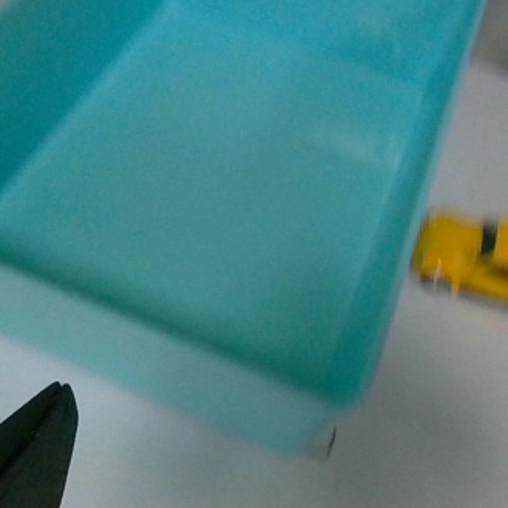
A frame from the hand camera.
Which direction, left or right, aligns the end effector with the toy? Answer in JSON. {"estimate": "right"}
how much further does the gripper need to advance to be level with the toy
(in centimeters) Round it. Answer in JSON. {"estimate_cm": 23}
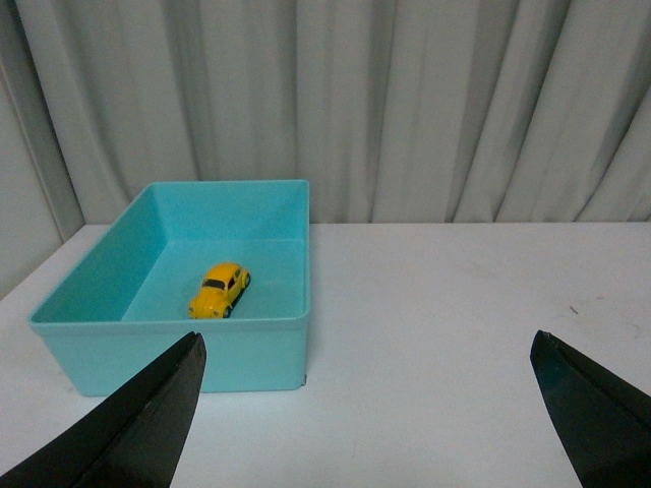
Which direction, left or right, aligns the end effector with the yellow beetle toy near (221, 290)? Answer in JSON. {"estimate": "left"}
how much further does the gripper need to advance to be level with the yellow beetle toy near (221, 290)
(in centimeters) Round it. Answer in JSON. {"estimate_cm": 30}
